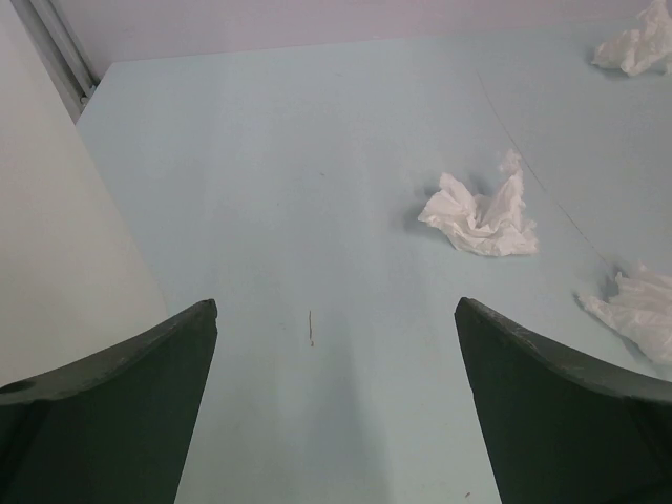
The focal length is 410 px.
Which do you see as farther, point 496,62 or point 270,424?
point 496,62

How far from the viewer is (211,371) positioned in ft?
0.813

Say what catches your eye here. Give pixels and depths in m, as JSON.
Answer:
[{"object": "scrap", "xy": [481, 215], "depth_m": 0.295}]

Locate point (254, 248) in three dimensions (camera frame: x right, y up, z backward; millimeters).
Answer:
(-63, 5, -306)

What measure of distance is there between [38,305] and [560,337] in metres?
0.264

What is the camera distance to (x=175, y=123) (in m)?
0.416

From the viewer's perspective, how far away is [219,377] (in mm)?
245

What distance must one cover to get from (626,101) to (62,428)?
492 mm

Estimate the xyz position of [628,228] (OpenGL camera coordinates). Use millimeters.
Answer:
(210, 20, -296)

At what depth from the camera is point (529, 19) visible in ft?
1.601

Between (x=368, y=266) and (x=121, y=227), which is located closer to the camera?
(x=121, y=227)

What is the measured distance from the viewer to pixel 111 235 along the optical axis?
7.80 inches

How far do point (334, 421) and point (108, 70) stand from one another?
1.640 ft

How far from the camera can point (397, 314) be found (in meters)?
0.264

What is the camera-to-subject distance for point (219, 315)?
271 mm

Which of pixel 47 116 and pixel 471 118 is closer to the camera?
pixel 47 116

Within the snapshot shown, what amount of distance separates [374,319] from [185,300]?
12.9 cm

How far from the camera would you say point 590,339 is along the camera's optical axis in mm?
244
